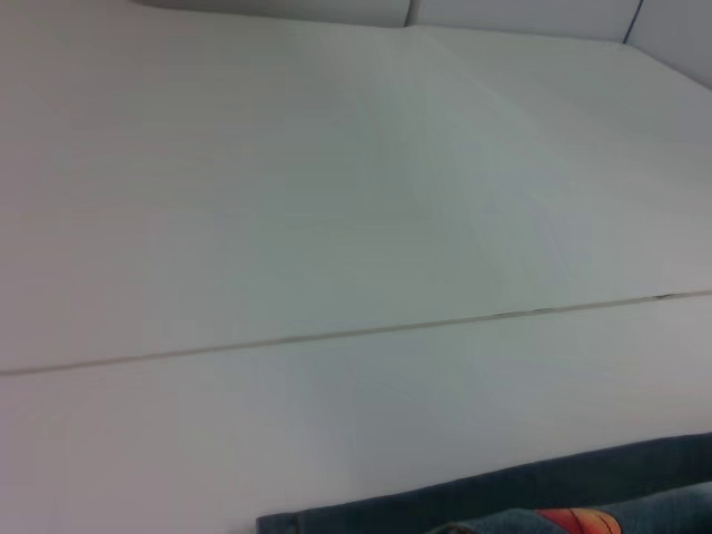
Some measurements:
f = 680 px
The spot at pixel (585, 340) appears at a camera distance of 43.2 cm.
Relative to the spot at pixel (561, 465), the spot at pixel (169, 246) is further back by 9.5 cm.
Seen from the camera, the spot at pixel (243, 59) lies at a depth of 71.0 cm.
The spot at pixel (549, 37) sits 103.1 cm from the camera.
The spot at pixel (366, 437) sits 33.2 cm from the camera.
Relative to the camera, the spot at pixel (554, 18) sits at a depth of 101.6 cm.
